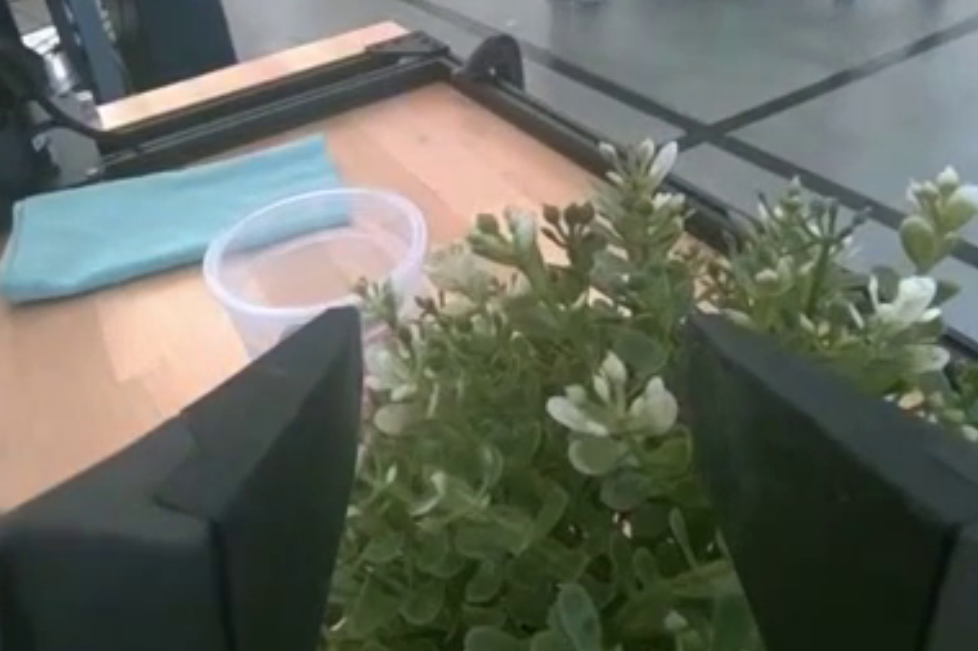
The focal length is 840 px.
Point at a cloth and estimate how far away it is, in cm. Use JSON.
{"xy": [99, 235], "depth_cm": 56.1}
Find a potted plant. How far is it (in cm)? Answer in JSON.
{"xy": [534, 567], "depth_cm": 12.5}
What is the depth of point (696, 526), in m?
0.12
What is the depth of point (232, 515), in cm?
6.1
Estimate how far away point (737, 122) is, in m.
2.37
